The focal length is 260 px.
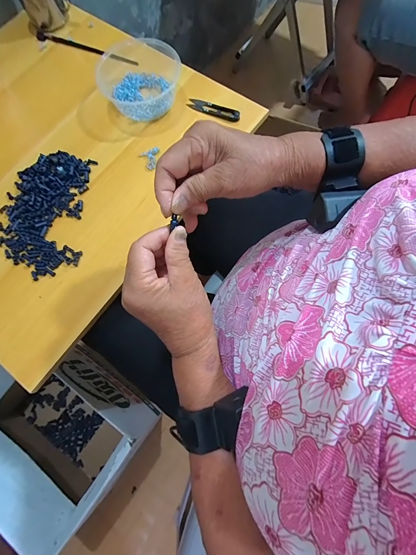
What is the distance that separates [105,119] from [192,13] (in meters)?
0.78

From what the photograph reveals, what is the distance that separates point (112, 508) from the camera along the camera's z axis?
2.436ft

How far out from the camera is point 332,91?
3.477 ft

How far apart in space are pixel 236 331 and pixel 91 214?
1.028 ft

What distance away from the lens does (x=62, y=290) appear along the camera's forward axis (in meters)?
0.40

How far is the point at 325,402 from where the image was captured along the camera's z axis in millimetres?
153

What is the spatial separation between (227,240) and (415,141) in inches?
11.72

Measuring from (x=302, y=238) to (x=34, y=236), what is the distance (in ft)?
1.34

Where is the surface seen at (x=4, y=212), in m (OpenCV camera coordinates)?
(-0.341, -0.108, 0.436)

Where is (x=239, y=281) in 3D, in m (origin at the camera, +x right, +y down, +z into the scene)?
(0.038, 0.005, 0.308)

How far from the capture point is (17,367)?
37.1cm

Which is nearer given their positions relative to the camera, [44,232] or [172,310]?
[172,310]

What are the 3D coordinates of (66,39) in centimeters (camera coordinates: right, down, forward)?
(-29.0, -48.9, 53.5)

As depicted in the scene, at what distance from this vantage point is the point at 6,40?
21.33 inches

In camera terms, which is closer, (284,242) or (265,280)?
(265,280)

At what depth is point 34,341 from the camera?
1.250 ft

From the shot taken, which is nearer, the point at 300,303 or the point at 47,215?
the point at 300,303

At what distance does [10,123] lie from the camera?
52.8cm

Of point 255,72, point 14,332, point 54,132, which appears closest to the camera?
point 14,332

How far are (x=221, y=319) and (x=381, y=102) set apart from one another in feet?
4.37

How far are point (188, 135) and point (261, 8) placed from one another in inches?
59.32

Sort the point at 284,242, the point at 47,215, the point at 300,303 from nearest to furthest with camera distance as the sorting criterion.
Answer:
the point at 300,303 < the point at 284,242 < the point at 47,215

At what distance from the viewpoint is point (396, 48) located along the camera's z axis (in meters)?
0.69
